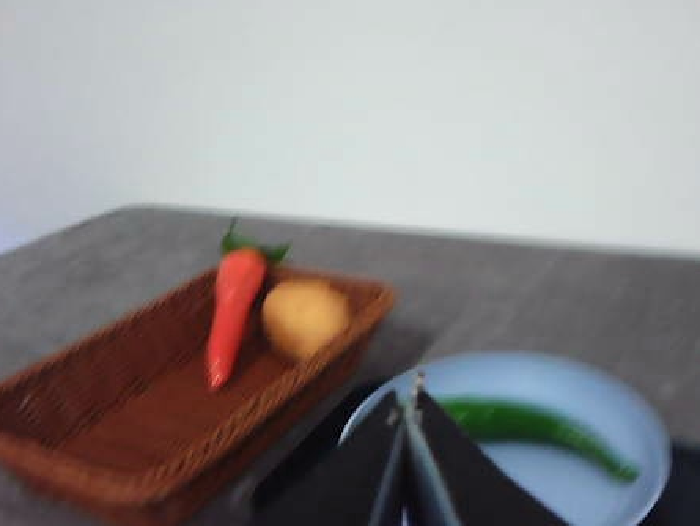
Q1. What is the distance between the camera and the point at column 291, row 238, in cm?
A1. Roughly 91.2 centimetres.

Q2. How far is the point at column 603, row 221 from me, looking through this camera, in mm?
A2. Its depth is about 757 millimetres.

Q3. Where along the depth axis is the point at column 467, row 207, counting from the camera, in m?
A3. Maybe 0.834 metres.

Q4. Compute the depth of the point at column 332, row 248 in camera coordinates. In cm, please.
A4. 85.9 centimetres.

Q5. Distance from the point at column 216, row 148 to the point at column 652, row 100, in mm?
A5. About 570 millimetres, straight-line.

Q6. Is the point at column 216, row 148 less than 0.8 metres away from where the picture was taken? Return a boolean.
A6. False

